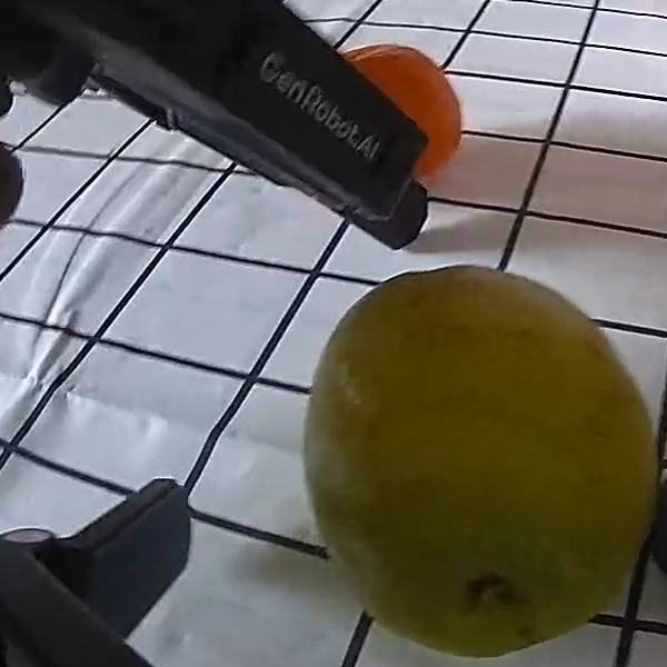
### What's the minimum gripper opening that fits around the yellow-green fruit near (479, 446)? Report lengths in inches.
I'd put it at 2.0 inches.

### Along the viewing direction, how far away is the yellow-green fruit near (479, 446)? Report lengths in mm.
Maybe 106 millimetres.

